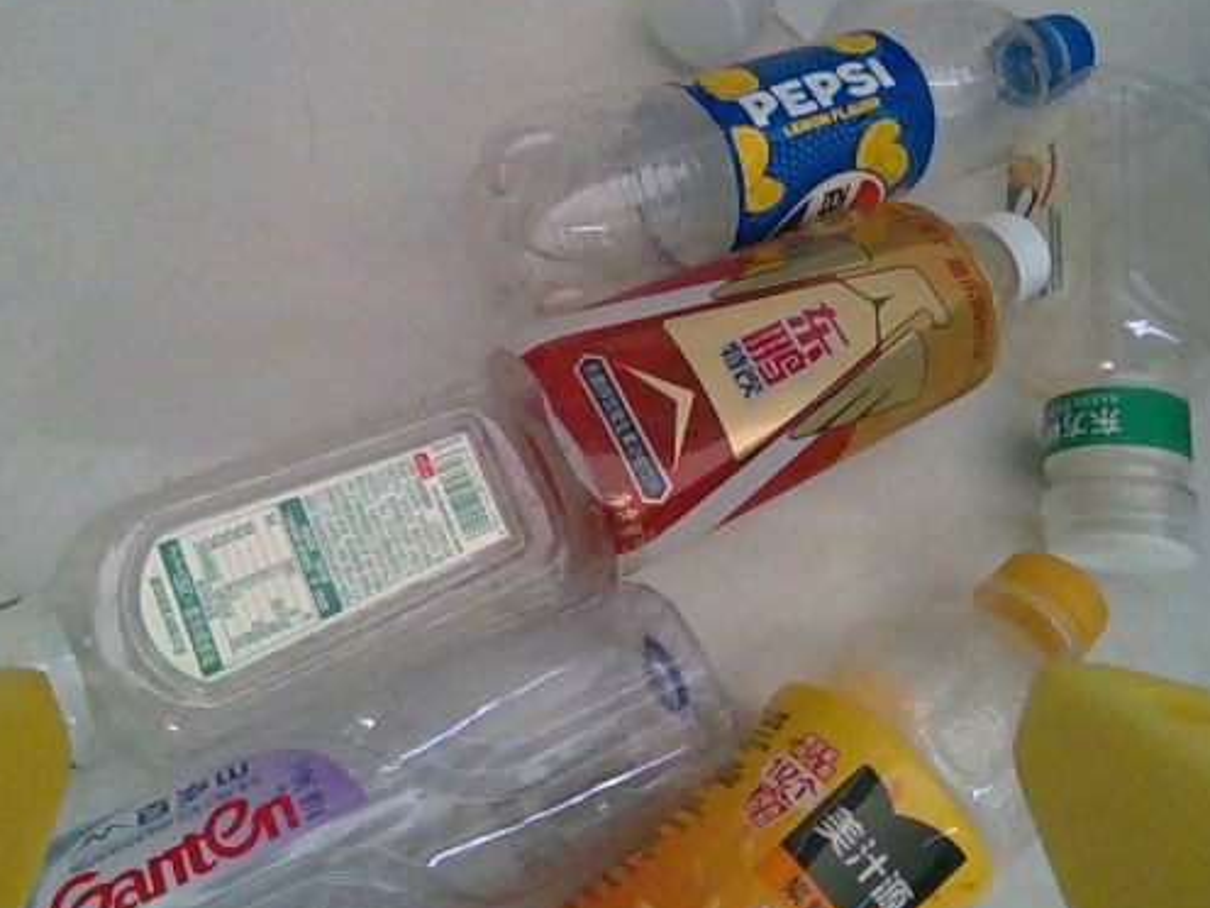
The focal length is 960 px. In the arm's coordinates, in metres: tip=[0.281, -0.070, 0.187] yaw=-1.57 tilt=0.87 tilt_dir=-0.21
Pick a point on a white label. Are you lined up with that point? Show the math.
White label: pixel (306, 567)
Going straight down, the gripper lands at: (400, 740)
Gap right in the picture: about -0.023 m
Gap up in the picture: about 0.034 m
Picture right, in the arm's axes = (cos(yaw), sin(yaw)) = (cos(-1.57), sin(-1.57)) = (0.001, -1.000)
Picture up, in the arm's axes = (-sin(yaw), cos(yaw)) = (1.000, 0.001)
Move = gap right * picture right + gap up * picture up = -0.023 * (0.001, -1.000) + 0.034 * (1.000, 0.001) = (0.034, 0.023) m
Target = tip + move = (0.281, -0.070) + (0.034, 0.023) = (0.315, -0.047) m
Length of the move = sqrt(0.034^2 + 0.023^2) = 0.041 m
Lined up (within 0.02 m)? 0.041 >= 0.02, so no
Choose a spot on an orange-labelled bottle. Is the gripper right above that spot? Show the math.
Orange-labelled bottle: pixel (816, 838)
Going straight down, the gripper lands at: (400, 740)
Gap right in the picture: about 0.090 m
Gap up in the picture: about -0.021 m
Picture right, in the arm's axes = (cos(yaw), sin(yaw)) = (cos(-1.57), sin(-1.57)) = (0.001, -1.000)
Picture up, in the arm's axes = (-sin(yaw), cos(yaw)) = (1.000, 0.001)
Move = gap right * picture right + gap up * picture up = 0.090 * (0.001, -1.000) + (-0.021) * (1.000, 0.001) = (-0.021, -0.090) m
Target = tip + move = (0.281, -0.070) + (-0.021, -0.090) = (0.260, -0.160) m
Length of the move = sqrt((-0.021)^2 + (-0.090)^2) = 0.092 m
Lined up (within 0.02 m)? 0.092 >= 0.02, so no
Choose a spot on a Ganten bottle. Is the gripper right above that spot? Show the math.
Ganten bottle: pixel (354, 821)
Going straight down, the gripper lands at: (400, 740)
Gap right in the picture: about -0.009 m
Gap up in the picture: about -0.016 m
Picture right, in the arm's axes = (cos(yaw), sin(yaw)) = (cos(-1.57), sin(-1.57)) = (0.001, -1.000)
Picture up, in the arm's axes = (-sin(yaw), cos(yaw)) = (1.000, 0.001)
Move = gap right * picture right + gap up * picture up = -0.009 * (0.001, -1.000) + (-0.016) * (1.000, 0.001) = (-0.016, 0.009) m
Target = tip + move = (0.281, -0.070) + (-0.016, 0.009) = (0.265, -0.061) m
Length of the move = sqrt((-0.016)^2 + 0.009^2) = 0.018 m
Lined up (within 0.02 m)? 0.018 < 0.02, so yes
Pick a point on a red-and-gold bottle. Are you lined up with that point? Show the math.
Red-and-gold bottle: pixel (769, 384)
Going straight down, the gripper lands at: (400, 740)
Gap right in the picture: about 0.083 m
Gap up in the picture: about 0.079 m
Picture right, in the arm's axes = (cos(yaw), sin(yaw)) = (cos(-1.57), sin(-1.57)) = (0.001, -1.000)
Picture up, in the arm's axes = (-sin(yaw), cos(yaw)) = (1.000, 0.001)
Move = gap right * picture right + gap up * picture up = 0.083 * (0.001, -1.000) + 0.079 * (1.000, 0.001) = (0.079, -0.083) m
Target = tip + move = (0.281, -0.070) + (0.079, -0.083) = (0.360, -0.153) m
Length of the move = sqrt(0.079^2 + (-0.083)^2) = 0.115 m
Lined up (within 0.02 m)? 0.115 >= 0.02, so no
